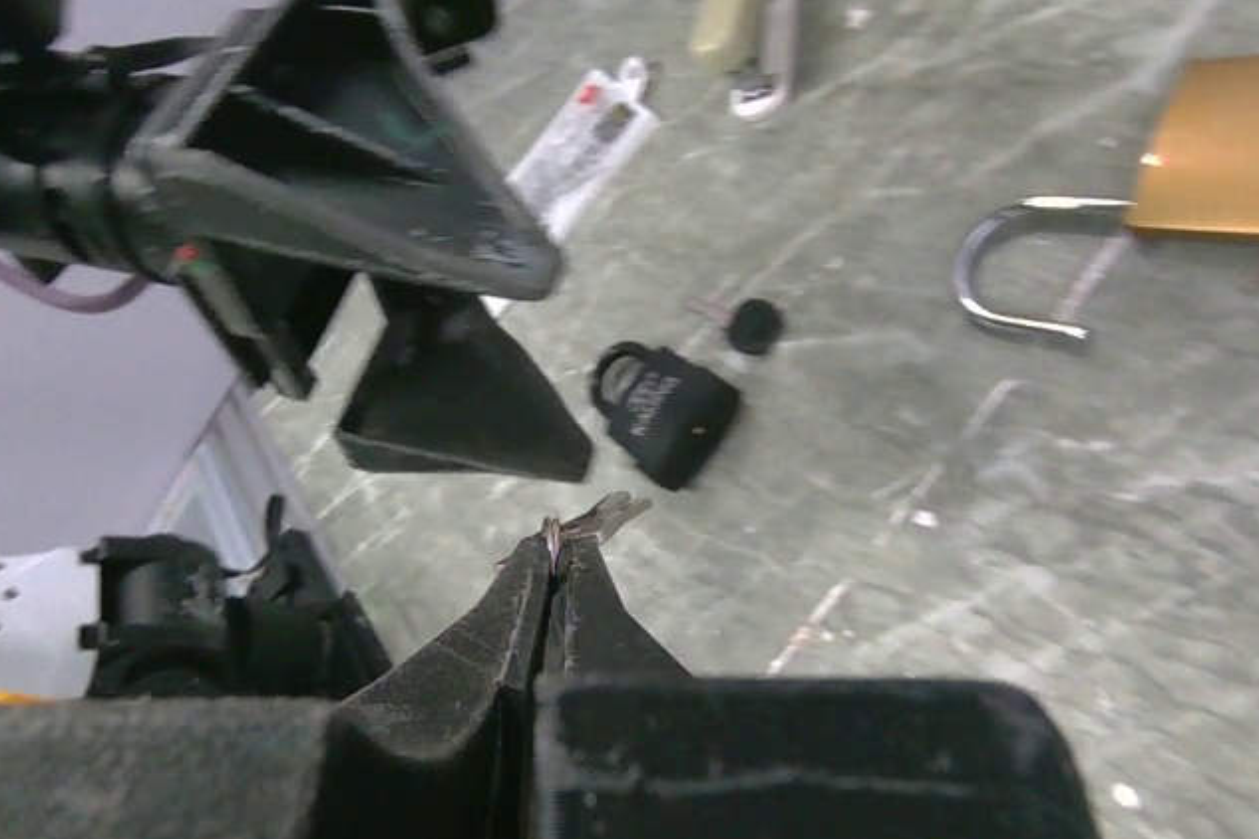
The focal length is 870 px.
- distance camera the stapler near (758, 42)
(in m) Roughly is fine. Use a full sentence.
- The depth of the stapler near (758, 42) is 0.42m.
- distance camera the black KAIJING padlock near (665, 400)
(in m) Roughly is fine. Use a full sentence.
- The depth of the black KAIJING padlock near (665, 400) is 0.40m.
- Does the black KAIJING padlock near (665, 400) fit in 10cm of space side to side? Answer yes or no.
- Yes.
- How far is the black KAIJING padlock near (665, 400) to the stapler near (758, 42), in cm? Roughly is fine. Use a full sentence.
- The 3D distance between the black KAIJING padlock near (665, 400) and the stapler near (758, 42) comes to 19cm.
